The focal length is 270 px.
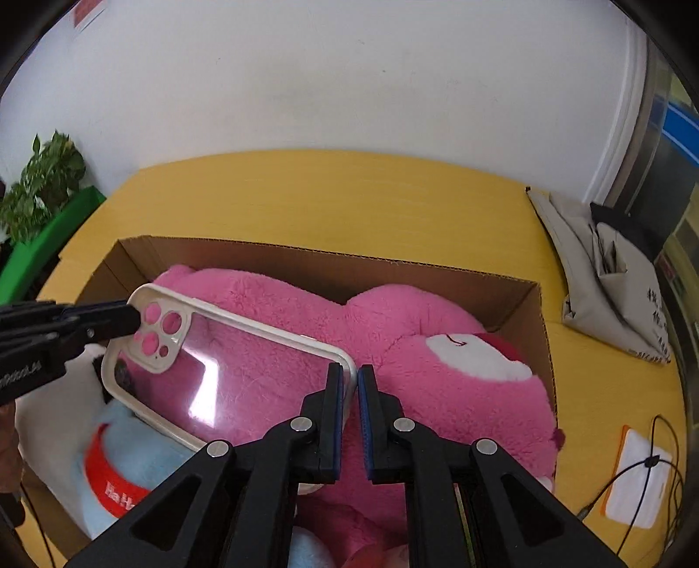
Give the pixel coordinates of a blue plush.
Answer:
(122, 459)

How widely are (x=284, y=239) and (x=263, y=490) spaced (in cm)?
32.3

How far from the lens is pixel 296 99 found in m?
0.44

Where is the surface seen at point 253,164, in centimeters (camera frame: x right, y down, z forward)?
(-19.4, -28.8, 49.3)

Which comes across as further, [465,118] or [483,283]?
[465,118]

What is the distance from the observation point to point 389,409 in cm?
8.8

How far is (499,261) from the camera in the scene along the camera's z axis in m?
0.32

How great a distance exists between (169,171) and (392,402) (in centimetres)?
74.6

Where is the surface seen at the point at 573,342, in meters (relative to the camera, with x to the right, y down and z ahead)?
(0.282, 0.052, 0.239)

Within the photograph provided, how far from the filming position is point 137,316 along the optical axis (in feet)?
0.41

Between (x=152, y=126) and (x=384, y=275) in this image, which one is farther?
(x=152, y=126)

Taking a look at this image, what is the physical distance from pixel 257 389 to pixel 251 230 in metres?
0.29

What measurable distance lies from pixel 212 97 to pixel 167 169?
9.27 inches

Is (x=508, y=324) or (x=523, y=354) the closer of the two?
(x=523, y=354)

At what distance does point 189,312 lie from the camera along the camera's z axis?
0.13 m

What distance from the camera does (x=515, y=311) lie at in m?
0.20

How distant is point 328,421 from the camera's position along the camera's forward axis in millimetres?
82

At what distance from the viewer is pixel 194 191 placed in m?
0.44
